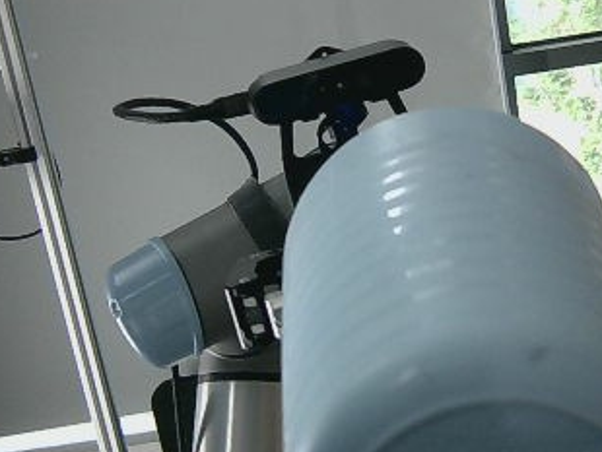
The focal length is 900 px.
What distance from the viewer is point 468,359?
0.11 meters

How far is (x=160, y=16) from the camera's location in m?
2.34

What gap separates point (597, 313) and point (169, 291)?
0.44m

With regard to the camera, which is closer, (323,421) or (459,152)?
(323,421)

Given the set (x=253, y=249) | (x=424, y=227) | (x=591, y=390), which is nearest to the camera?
(x=591, y=390)

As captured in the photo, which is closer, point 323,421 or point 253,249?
point 323,421

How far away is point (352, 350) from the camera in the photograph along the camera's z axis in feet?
0.40

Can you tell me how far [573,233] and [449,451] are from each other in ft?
0.13

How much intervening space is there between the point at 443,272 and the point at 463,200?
18 mm

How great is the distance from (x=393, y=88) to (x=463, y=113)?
277mm

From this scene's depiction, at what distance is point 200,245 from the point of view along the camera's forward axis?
0.55 m

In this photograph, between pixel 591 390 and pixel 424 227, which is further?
pixel 424 227

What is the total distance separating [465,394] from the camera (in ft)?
0.37

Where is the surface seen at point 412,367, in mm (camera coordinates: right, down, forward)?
(14, 18, 114)

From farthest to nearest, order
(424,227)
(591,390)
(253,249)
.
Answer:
1. (253,249)
2. (424,227)
3. (591,390)

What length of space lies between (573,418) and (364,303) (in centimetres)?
3.4

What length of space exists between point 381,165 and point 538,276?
4.3 centimetres

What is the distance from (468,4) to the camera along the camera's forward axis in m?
2.24

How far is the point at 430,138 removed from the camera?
158mm

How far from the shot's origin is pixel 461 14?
2.25m

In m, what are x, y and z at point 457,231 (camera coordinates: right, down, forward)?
(0.023, 0.001, 0.132)

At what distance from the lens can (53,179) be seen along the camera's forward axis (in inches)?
53.11

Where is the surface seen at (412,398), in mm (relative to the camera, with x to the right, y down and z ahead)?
(14, 22, 113)
